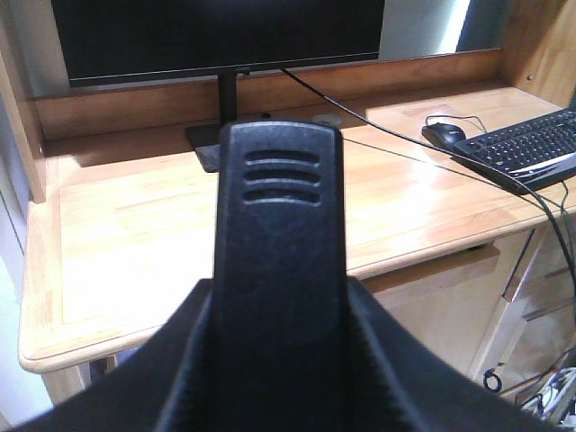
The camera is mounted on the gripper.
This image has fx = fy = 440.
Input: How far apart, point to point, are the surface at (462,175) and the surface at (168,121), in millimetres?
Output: 586 millimetres
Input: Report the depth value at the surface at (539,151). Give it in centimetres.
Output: 82.0 centimetres
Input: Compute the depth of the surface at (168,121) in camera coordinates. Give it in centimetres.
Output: 93.0 centimetres
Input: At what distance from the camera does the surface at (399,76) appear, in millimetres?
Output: 1112 millimetres
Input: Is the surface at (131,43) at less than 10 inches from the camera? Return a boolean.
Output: False
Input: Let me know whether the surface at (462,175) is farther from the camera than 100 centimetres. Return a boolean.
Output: False
